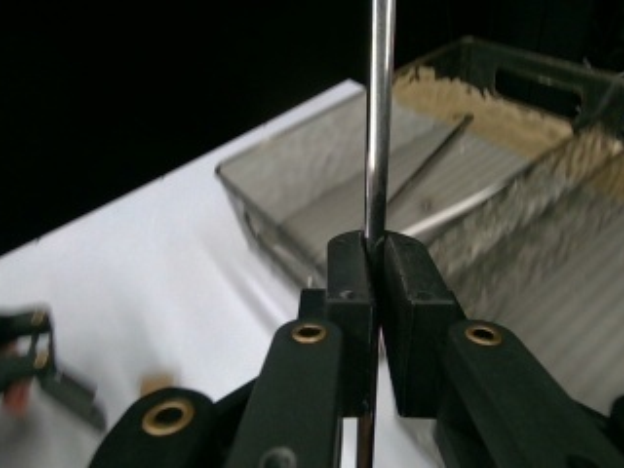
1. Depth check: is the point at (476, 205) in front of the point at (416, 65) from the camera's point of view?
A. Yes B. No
A. Yes
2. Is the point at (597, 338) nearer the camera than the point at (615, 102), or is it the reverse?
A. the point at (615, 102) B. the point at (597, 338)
B. the point at (597, 338)
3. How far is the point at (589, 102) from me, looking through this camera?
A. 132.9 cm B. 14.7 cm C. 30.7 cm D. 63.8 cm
C. 30.7 cm
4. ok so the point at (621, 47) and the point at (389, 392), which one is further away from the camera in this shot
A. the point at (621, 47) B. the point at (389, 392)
A. the point at (621, 47)
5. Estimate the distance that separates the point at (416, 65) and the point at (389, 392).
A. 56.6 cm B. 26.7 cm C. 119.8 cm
B. 26.7 cm
